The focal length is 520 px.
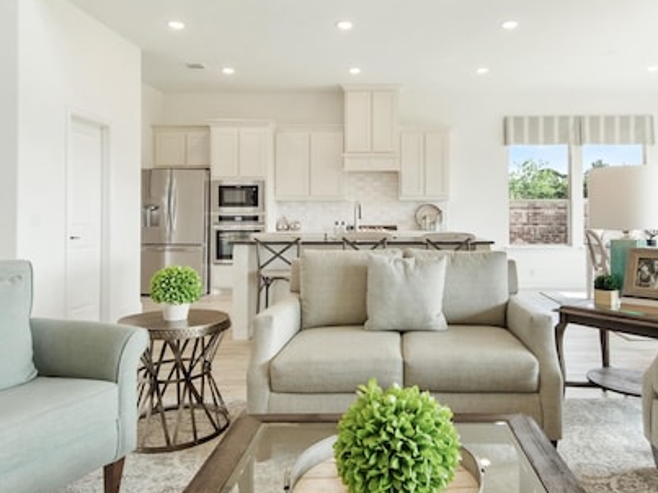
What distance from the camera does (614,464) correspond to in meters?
2.17

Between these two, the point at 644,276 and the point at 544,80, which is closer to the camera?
the point at 644,276

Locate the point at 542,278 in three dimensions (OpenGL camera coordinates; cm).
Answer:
(301, -44, -699)

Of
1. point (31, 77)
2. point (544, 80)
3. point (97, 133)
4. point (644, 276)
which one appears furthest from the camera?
point (544, 80)

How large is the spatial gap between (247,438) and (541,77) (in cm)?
595

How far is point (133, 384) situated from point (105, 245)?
3253 mm

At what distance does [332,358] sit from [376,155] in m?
4.74

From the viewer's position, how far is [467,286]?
278 centimetres

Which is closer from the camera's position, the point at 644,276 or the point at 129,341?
the point at 129,341

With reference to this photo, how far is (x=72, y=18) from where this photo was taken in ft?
14.4

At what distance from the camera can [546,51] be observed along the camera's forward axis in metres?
5.11

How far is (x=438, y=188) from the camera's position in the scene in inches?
269

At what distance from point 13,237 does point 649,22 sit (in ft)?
17.6

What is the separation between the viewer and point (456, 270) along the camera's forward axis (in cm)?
280

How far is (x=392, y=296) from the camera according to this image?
264 centimetres

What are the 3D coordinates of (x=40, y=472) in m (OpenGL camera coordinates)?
(-0.90, -0.71, -1.79)

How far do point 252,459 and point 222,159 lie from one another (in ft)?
18.8

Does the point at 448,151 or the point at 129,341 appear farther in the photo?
the point at 448,151

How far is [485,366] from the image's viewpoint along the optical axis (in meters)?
2.21

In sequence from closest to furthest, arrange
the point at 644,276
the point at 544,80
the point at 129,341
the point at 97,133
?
the point at 129,341, the point at 644,276, the point at 97,133, the point at 544,80

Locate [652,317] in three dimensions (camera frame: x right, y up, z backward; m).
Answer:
(1.55, -0.34, -2.33)

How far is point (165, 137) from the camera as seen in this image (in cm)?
718

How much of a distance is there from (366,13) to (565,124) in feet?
12.6
